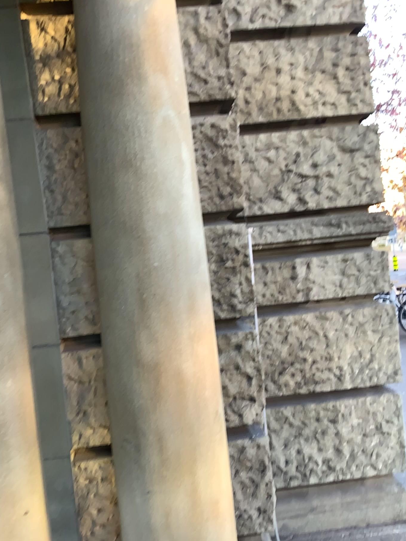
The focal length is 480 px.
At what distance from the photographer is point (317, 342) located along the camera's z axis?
8.84 ft

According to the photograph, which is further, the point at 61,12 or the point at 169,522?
the point at 61,12

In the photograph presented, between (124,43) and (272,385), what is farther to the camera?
(272,385)

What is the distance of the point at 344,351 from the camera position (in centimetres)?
271

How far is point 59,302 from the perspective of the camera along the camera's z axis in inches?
87.2

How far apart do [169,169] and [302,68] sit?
4.86 feet

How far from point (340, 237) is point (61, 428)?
1741 mm

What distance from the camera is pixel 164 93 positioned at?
1.62 meters

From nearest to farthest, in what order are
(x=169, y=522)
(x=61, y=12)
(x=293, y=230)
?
(x=169, y=522), (x=61, y=12), (x=293, y=230)

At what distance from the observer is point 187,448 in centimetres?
159

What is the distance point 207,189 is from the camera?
224cm

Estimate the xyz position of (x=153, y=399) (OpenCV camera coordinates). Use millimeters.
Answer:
(-161, 419, 1570)

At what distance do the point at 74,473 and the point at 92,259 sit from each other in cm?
112

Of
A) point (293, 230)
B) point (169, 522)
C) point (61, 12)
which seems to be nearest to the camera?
point (169, 522)

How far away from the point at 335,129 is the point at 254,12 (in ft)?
2.58

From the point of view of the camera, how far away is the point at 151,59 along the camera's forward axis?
5.25ft

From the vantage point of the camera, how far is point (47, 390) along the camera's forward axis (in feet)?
7.11

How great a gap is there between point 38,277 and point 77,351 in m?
0.38

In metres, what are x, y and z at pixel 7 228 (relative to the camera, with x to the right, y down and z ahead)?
(-0.68, -0.15, 1.67)

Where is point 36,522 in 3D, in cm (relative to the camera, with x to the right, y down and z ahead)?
(-58, 88, 169)

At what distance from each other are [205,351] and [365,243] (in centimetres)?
148

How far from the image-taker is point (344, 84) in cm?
268

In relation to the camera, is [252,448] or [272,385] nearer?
[252,448]
